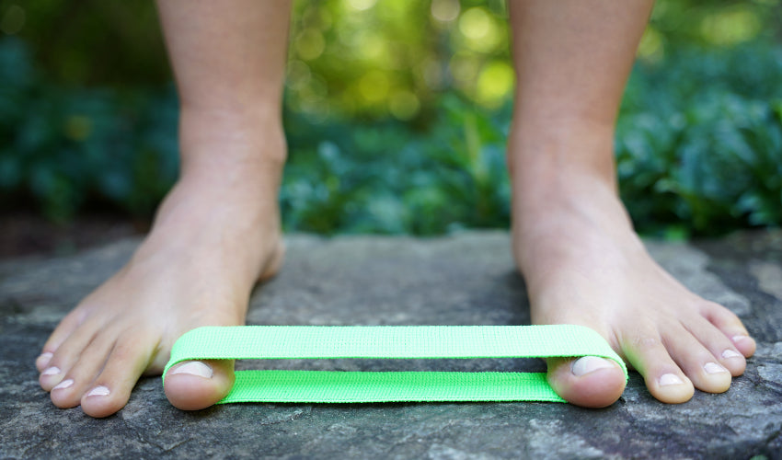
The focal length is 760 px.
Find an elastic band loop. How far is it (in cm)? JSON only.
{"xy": [387, 350], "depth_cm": 25.2}
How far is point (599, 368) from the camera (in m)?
0.24
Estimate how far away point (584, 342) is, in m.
0.26
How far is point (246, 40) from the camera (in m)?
0.33
